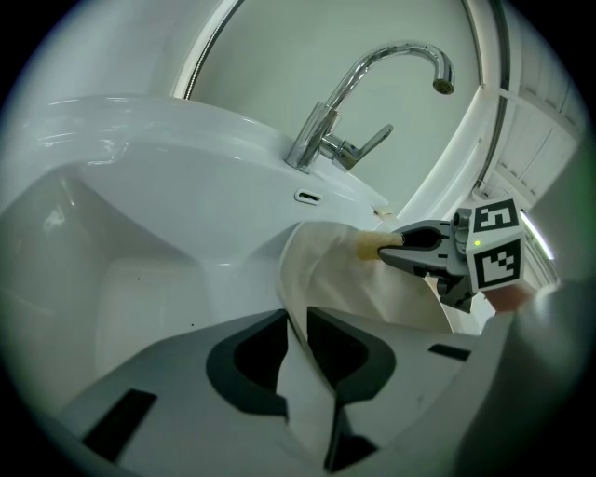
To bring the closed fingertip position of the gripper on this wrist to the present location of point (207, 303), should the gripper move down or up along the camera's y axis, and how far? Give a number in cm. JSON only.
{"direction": "down", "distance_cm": 2.0}

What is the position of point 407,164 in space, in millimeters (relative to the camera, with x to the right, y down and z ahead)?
(661, -448, 664)

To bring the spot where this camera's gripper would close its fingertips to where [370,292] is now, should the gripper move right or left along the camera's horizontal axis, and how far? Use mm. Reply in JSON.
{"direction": "right", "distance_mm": 138}

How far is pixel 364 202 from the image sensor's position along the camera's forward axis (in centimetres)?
41.5

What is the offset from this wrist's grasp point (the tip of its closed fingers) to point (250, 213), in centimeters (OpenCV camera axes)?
(-6.6, -8.4, 5.8)

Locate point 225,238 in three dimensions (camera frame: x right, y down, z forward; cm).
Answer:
(-8.9, -0.1, 16.4)

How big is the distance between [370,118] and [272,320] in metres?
0.650

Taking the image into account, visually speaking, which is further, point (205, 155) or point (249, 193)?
point (249, 193)

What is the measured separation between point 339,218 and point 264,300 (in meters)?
0.200

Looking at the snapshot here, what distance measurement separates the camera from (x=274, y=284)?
20.0cm

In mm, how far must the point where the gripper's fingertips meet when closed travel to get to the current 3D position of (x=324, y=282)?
147

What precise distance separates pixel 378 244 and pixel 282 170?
18.0cm

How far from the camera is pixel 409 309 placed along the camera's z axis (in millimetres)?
214

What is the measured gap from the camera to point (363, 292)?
256mm

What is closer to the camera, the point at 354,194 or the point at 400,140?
the point at 354,194

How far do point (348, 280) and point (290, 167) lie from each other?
233 mm

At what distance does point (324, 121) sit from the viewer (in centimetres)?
16.8

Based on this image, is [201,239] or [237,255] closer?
[201,239]

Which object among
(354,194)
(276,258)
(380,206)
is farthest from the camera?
(380,206)

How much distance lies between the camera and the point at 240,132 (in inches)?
6.81

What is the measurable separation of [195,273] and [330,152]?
9.88 inches

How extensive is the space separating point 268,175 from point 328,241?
0.161 metres

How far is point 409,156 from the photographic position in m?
0.622

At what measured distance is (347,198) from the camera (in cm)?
25.8

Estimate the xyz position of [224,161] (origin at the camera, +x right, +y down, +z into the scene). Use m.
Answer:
(-0.073, -0.077, 0.122)

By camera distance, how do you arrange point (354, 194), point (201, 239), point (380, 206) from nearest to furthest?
point (201, 239) → point (354, 194) → point (380, 206)

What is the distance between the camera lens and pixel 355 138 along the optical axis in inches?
17.03
